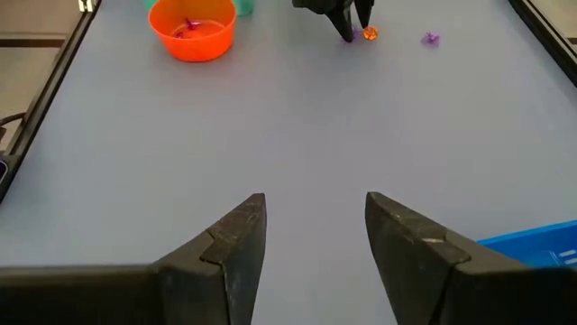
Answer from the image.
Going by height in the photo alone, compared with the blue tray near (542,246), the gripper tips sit higher.
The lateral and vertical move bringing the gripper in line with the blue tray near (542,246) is 23 cm to the right and 11 cm down.
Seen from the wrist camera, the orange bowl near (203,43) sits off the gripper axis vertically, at 7 cm up.
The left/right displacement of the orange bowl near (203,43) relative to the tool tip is 12 cm to the left.
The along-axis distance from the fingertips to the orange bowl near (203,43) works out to 31 cm.
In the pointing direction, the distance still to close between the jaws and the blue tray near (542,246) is 13 cm.
